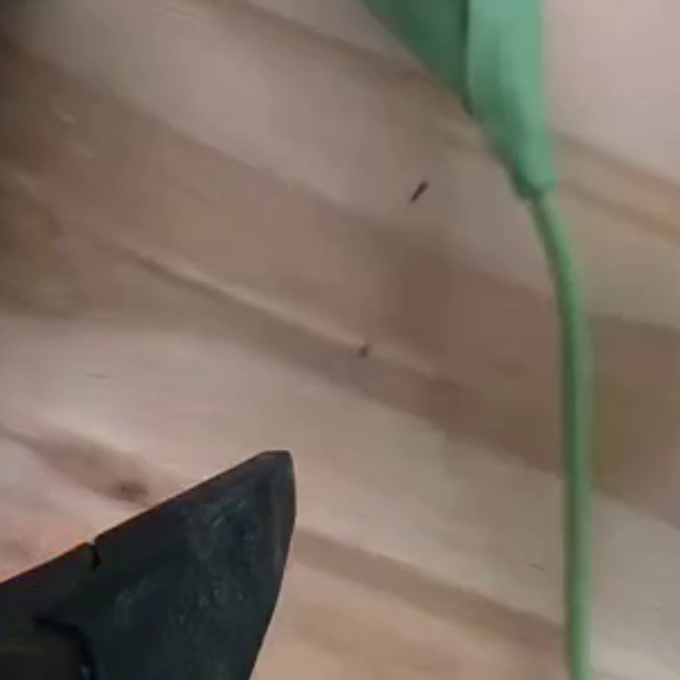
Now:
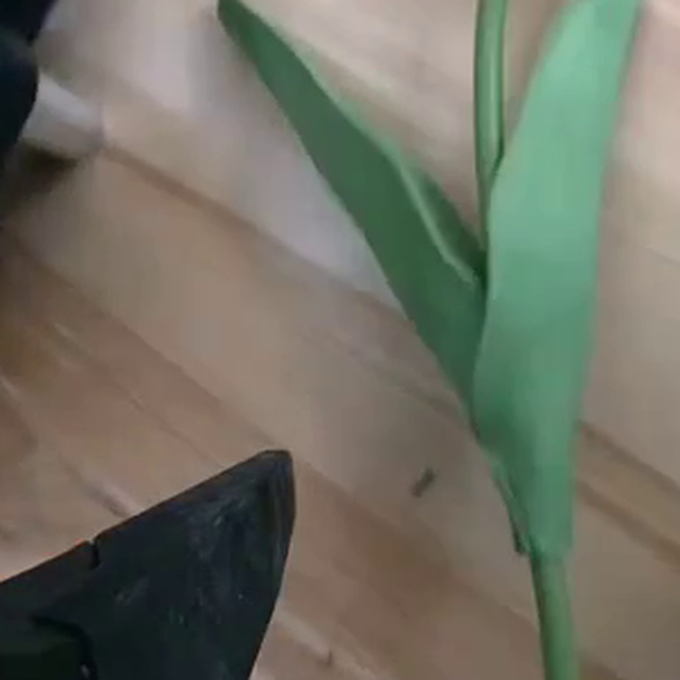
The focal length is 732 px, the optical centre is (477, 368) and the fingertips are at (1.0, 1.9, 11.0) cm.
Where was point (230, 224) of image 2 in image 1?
out of view
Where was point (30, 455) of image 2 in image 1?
[59, 239]
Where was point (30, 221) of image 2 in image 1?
[8, 18]
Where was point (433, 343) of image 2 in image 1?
[429, 61]
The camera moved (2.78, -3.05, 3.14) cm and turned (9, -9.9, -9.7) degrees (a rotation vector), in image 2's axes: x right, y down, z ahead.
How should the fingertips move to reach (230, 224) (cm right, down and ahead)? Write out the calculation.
In image 1: out of view, so can't triangulate
Depth ~ 12.8 cm
Right of the camera = (x - centre x) * depth / focal length = (230 - 477) * 12.8 / 732 = -4.3 cm
Down from the camera = (y - centre y) * depth / focal length = (224 - 368) * 12.8 / 732 = -2.5 cm
From the fingertips = (right, down, depth) - fingertips = (-4.3, -2.5, 12.8) - (1.0, 1.9, 11.0) = (-5.3, -4.4, 1.8) cm
Would closing now pinch that exact spot? no
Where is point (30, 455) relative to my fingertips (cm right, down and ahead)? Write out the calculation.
In image 1: (59, 239)
Lens distortion: small
With the camera's turn undone = (59, 239) rotated by (-9, 9.9, 9.7) degrees = (234, 308)
Parallax in x = 234 - 30 = 204 px
Pixels from centre = 234 - 477 = -243 px
Depth = (focal length * move right - pixels from centre * move ahead) / parallax = (732 * 2.78 - (-243) * 3.14) / 204 = (2034.96 - (-763.02)) / 204 = 2797.98 / 204 = 13.7 cm
Right of the camera ~ -8.5 cm
Down from the camera ~ 1.7 cm
From the fingertips = (right, down, depth) - fingertips = (-8.5, 1.7, 13.7) - (1.0, 1.9, 11.0) = (-9.5, -0.2, 2.7) cm
Would closing now pinch that exact spot? no
